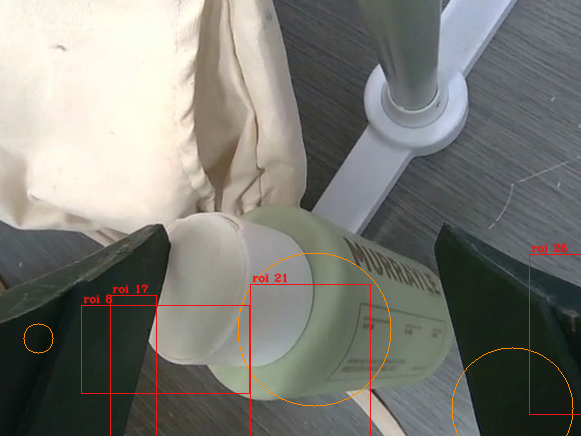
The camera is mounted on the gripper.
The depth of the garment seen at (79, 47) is 173 mm.
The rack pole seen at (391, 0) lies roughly 76 mm from the fingertips.
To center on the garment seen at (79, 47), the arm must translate left.
